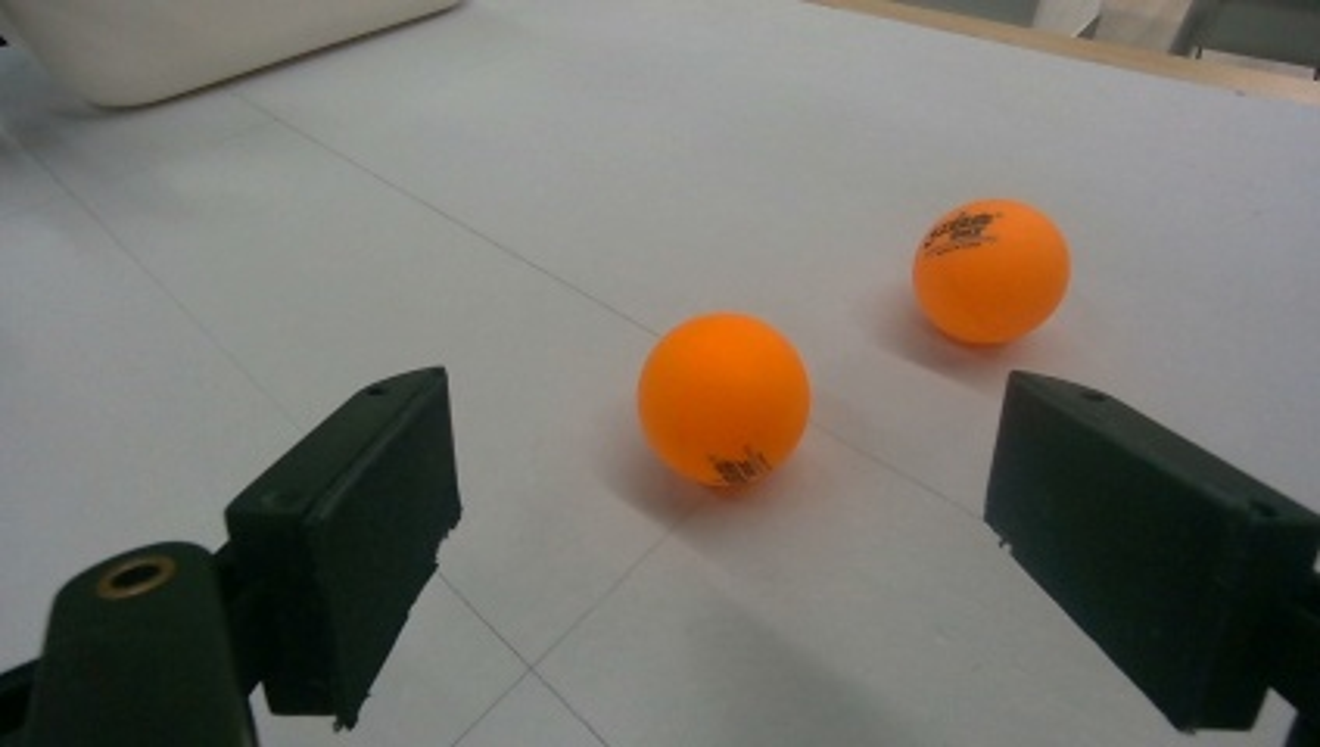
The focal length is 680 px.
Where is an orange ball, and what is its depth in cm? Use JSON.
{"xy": [720, 384], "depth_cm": 14.4}
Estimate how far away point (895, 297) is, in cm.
21.8
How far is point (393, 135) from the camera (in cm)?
31.7
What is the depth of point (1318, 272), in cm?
21.8
